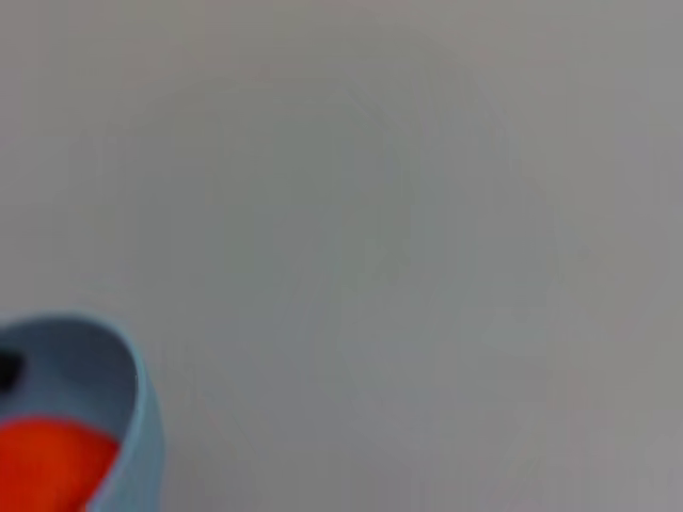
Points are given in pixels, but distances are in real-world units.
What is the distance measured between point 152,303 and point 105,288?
0.146 feet

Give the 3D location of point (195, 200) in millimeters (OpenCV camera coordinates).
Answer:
(-99, -37, 417)

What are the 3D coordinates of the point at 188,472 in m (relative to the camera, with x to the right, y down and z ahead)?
(-0.109, 0.146, 0.444)

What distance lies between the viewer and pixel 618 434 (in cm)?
33.2

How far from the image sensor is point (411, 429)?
14.75 inches

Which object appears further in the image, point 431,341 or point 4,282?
point 4,282

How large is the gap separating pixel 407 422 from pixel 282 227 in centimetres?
13.8

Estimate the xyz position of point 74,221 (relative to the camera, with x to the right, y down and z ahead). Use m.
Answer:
(-0.198, -0.026, 0.469)

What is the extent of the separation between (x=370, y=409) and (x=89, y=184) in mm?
254

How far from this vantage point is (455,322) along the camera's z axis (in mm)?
358

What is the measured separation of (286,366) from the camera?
0.401 meters

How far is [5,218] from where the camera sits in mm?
494

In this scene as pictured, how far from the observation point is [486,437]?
35.9 cm

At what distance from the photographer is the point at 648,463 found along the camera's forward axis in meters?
0.330

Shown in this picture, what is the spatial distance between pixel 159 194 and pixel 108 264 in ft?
0.229

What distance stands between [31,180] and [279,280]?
22.1 cm

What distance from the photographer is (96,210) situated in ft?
1.503

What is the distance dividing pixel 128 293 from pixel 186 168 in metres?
0.100

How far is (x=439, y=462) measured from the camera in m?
0.372
